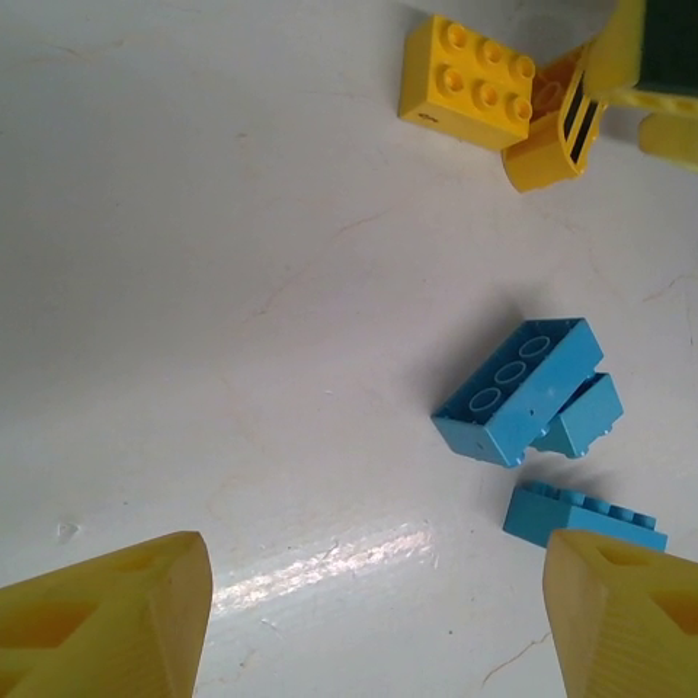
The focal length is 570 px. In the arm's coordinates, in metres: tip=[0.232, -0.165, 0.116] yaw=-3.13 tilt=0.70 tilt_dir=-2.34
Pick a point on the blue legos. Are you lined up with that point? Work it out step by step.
Blue legos: pixel (519, 390)
Spot straight below the gripper: (213, 467)
Offset right in the image ~ 0.098 m
Offset up in the image ~ 0.023 m
Image right, in the arm's axes = (cos(yaw), sin(yaw)) = (cos(-3.13), sin(-3.13)) = (-1.000, -0.012)
Image up, in the arm's axes = (-sin(yaw), cos(yaw)) = (0.012, -1.000)
Move = offset right * image right + offset up * image up = 0.098 * (-1.000, -0.012) + 0.023 * (0.012, -1.000) = (-0.098, -0.024) m
Target = tip + move = (0.232, -0.165) + (-0.098, -0.024) = (0.134, -0.189) m
Length of the move = sqrt((-0.098)**2 + (-0.024)**2) = 0.101 m
Lined up (within 0.02 m)? 0.101 >= 0.02, so no
